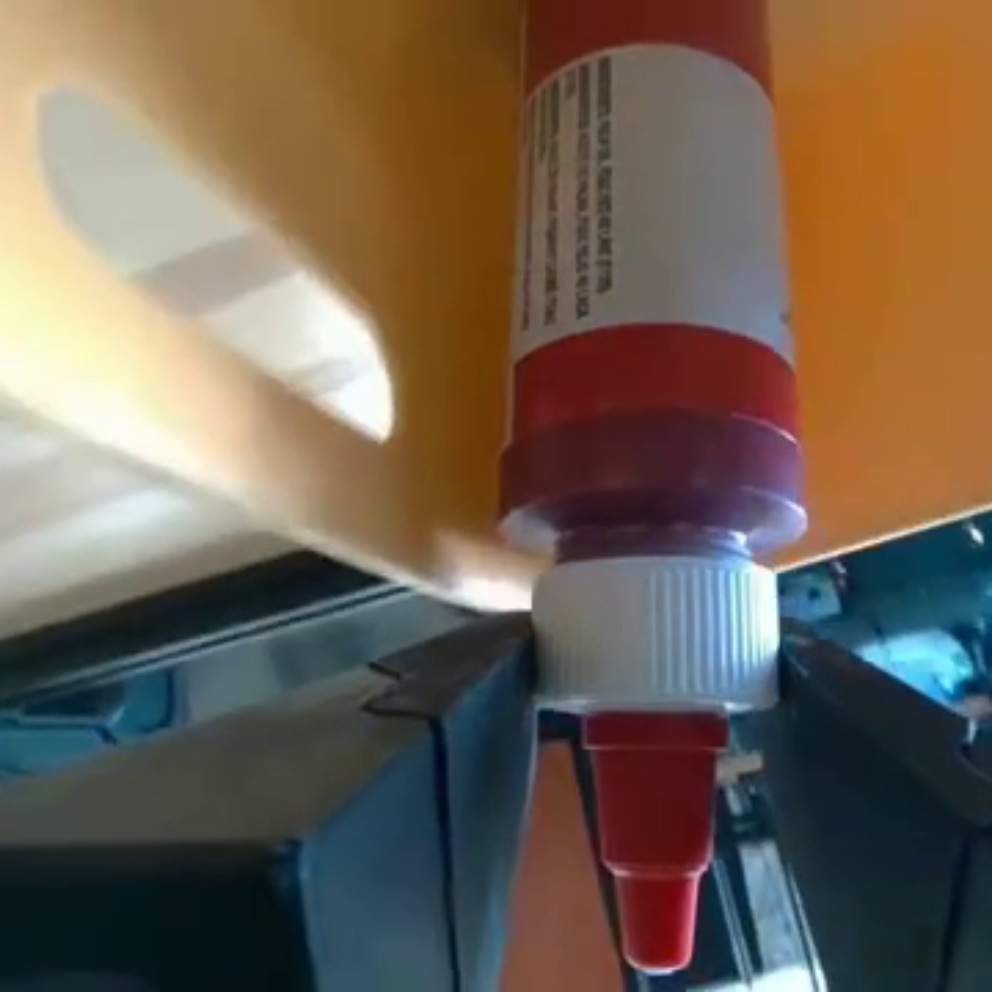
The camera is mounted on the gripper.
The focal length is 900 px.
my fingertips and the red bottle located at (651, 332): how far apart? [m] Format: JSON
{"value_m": 0.039}
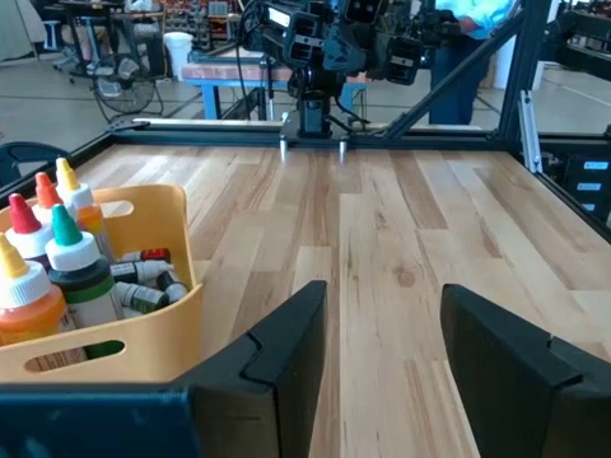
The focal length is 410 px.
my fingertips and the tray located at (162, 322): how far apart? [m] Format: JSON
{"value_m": 0.182}
